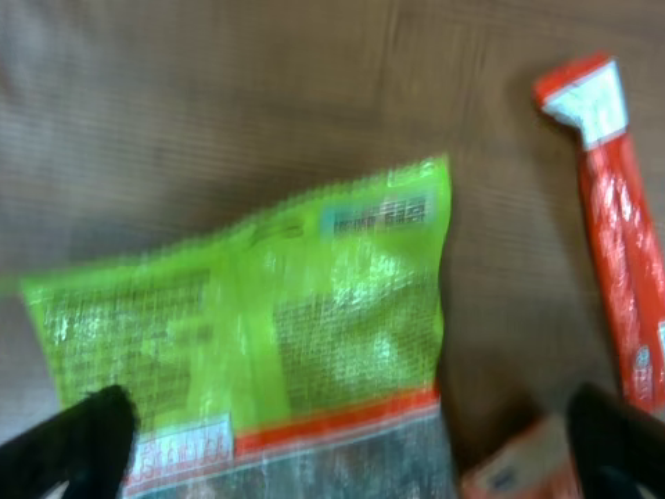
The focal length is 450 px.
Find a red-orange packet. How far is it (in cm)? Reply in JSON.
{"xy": [579, 94], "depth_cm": 17.7}
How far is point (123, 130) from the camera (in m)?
0.163
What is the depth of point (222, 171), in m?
0.169
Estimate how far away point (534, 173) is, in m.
0.188
